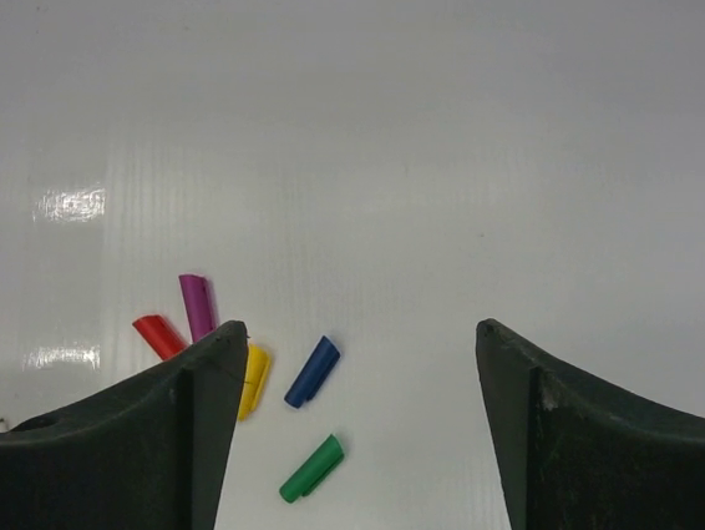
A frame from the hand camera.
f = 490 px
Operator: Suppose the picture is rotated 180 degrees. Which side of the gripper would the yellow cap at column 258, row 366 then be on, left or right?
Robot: right
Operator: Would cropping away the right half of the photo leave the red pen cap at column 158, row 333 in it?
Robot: yes
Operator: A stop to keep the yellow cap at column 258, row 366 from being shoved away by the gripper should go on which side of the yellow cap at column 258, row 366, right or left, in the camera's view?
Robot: left
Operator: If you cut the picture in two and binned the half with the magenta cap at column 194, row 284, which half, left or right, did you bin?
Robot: left
